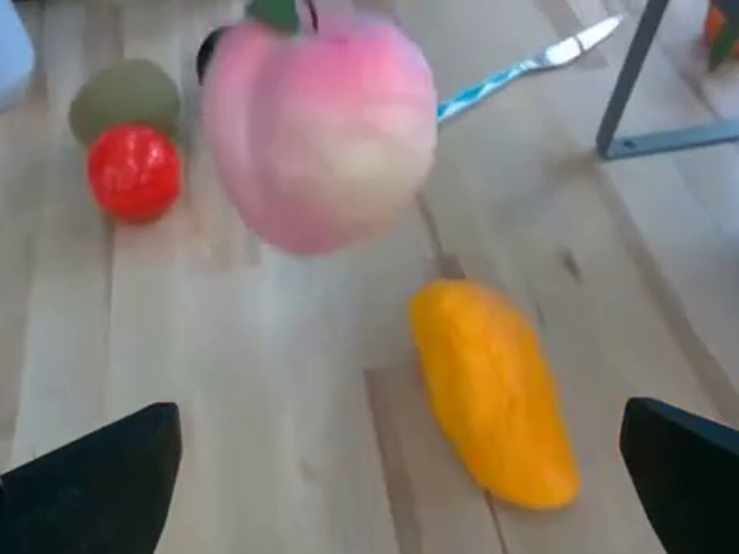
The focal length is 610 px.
Q: Give the horizontal offset in the image from the fingertips to the pink fruit at (318,111). [mm] Roughly is fine. Answer in a sentence.
A: I'd say 22 mm left.
Q: How far across, left or right, is the perforated metal stand at (726,130) from the jaws in mm? Roughly is fine. Tell me briefly.
A: Estimate: 227 mm right.
Q: From the fingertips, how far forward (along the gripper axis) is the pink fruit at (318,111) in mm? Roughly is fine. Answer in a sentence.
A: That'd be 81 mm.
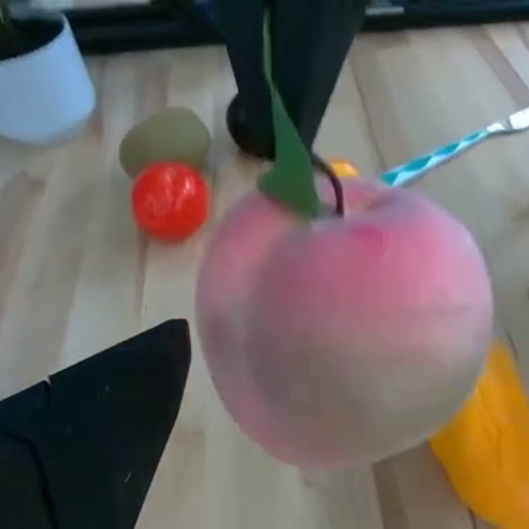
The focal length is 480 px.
Q: Give the horizontal offset in the image from the fingertips to the pink fruit at (344,307). [mm] Roughly is fine. Answer in a sentence.
A: I'd say 8 mm left.
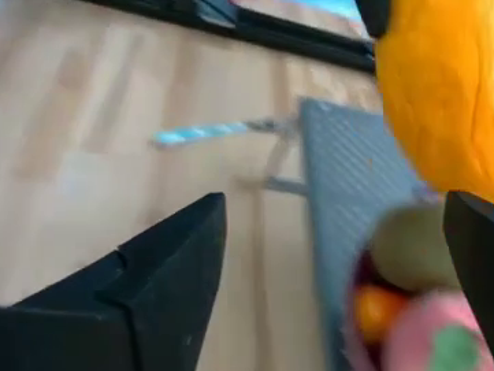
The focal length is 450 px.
Q: Give the horizontal offset in the image from the fingertips to the pink ball at (438,311). [mm] Roughly is fine. Answer in a sentence.
A: I'd say 49 mm right.
